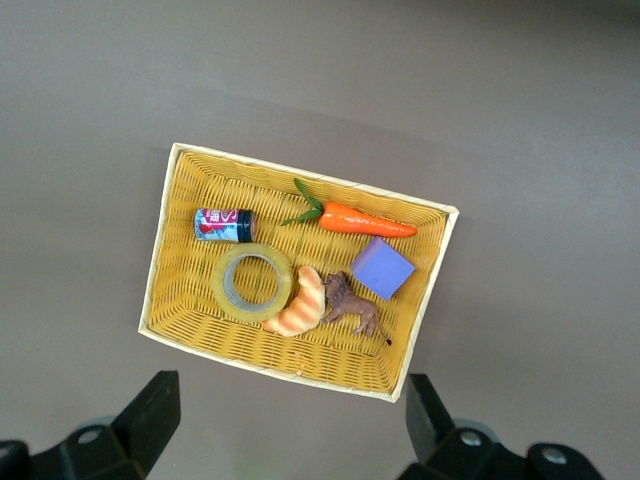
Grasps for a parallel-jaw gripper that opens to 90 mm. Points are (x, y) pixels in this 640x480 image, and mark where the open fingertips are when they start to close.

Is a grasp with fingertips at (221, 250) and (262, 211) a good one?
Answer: No

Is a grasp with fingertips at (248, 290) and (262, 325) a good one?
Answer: Yes

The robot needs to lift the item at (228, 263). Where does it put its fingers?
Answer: [[230, 203], [253, 258]]

